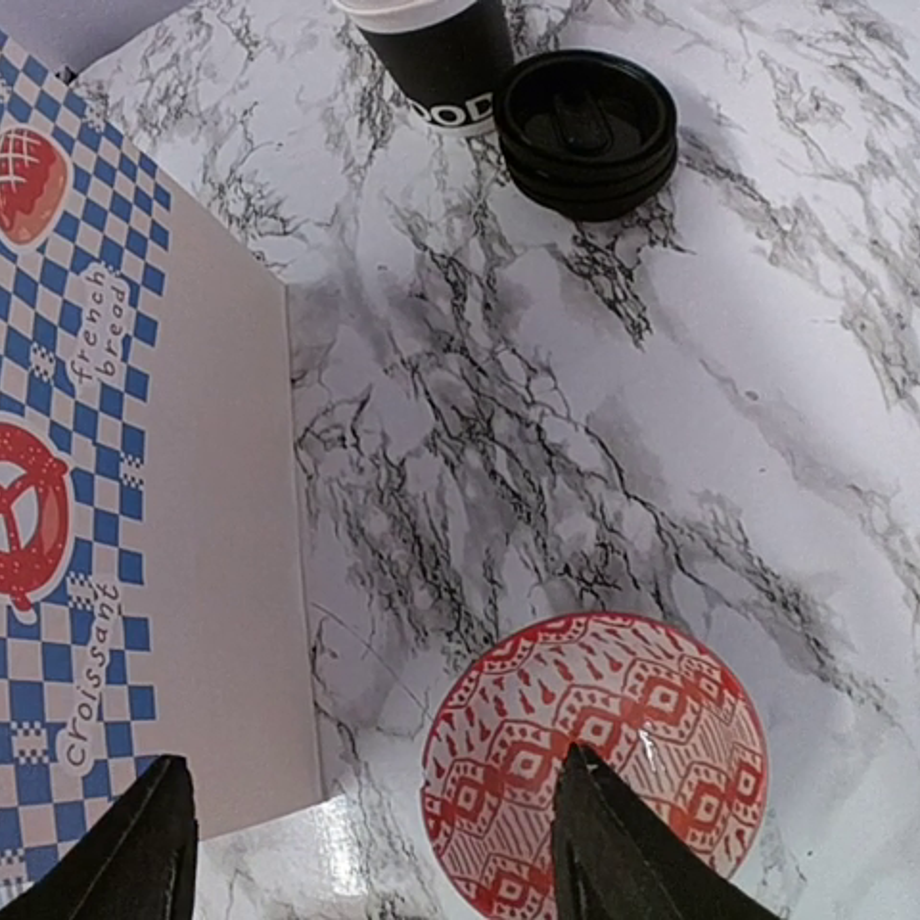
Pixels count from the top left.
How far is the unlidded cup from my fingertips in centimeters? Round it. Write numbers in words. Thirty-two centimetres.
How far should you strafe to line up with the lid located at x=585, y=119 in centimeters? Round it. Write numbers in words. Eleven centimetres right.
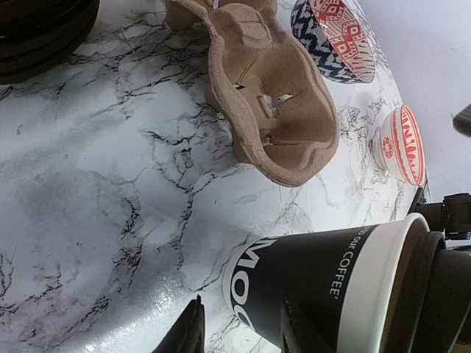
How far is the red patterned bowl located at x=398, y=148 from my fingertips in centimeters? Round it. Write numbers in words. Twenty-seven centimetres.
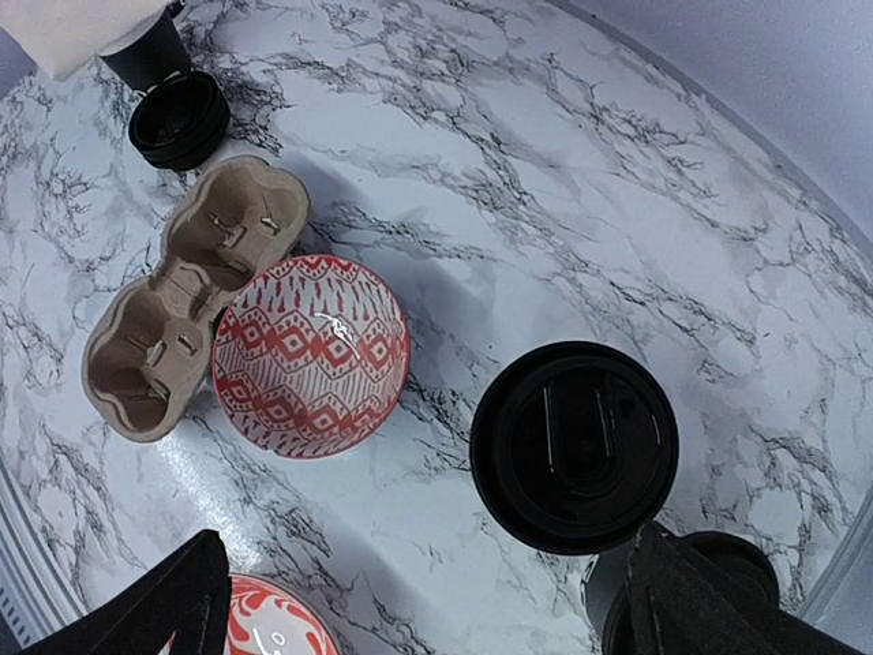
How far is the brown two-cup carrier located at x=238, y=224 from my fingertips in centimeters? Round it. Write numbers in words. Thirty-one centimetres.
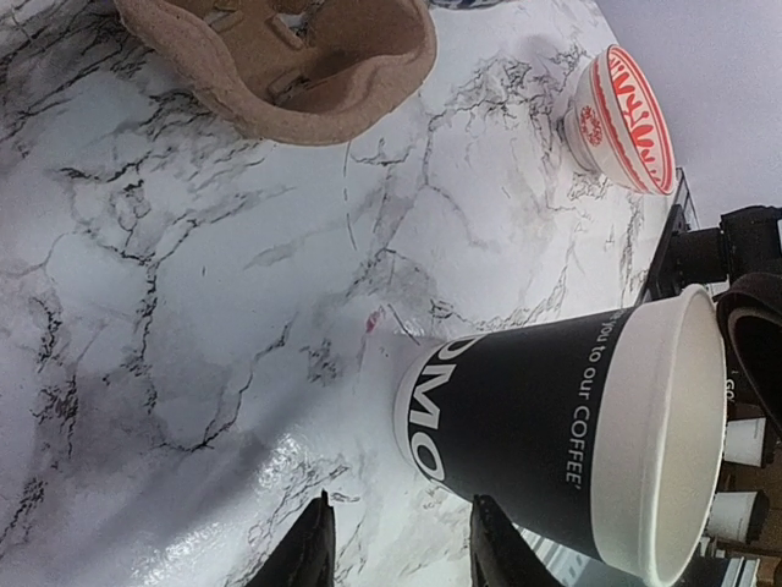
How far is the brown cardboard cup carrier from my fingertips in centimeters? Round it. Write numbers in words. Sixteen centimetres.
